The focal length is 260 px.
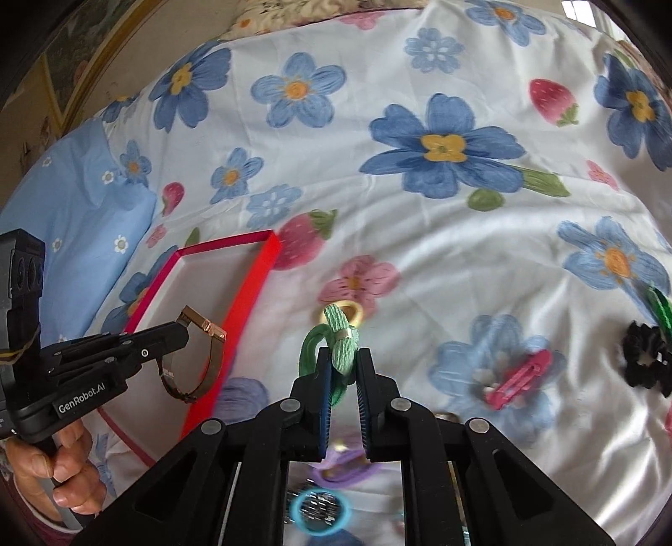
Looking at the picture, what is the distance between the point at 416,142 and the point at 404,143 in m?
0.022

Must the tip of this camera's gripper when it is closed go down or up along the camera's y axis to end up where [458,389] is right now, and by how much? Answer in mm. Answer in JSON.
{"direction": "down", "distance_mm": 36}

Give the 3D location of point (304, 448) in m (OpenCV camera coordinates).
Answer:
(-0.010, 0.044, 0.061)

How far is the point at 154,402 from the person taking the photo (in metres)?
0.213

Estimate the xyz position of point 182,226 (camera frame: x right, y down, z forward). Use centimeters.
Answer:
(-36.8, -14.3, 50.8)

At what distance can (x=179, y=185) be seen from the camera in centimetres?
55.3

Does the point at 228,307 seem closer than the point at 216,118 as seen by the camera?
Yes

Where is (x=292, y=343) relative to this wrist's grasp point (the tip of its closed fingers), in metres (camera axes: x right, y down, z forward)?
(-0.046, 0.014, 0.100)

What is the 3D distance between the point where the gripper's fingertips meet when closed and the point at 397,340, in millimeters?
87

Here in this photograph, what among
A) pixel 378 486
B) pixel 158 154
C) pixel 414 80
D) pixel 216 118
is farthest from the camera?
pixel 158 154

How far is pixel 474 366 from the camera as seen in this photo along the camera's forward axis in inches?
6.55

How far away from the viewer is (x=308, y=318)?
0.814ft

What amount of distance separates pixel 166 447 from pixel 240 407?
0.325 ft

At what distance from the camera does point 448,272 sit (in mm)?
226

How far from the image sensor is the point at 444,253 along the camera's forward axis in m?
0.242

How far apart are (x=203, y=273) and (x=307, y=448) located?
1.114 ft

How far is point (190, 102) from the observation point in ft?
1.296

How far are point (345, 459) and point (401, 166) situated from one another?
15.56 inches

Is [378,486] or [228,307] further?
[228,307]

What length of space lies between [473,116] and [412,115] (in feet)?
0.389

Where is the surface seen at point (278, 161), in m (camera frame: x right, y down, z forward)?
(-0.126, -0.255, 0.465)

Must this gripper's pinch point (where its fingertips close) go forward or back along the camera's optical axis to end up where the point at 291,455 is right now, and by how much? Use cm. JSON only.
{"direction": "back", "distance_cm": 6.9}

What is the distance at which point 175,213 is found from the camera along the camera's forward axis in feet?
1.809

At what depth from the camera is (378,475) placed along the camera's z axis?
13.3 centimetres

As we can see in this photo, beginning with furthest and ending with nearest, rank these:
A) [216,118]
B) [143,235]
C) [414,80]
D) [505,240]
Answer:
[143,235]
[216,118]
[414,80]
[505,240]

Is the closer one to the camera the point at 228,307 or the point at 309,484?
the point at 309,484

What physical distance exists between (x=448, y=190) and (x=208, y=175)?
1.711 feet
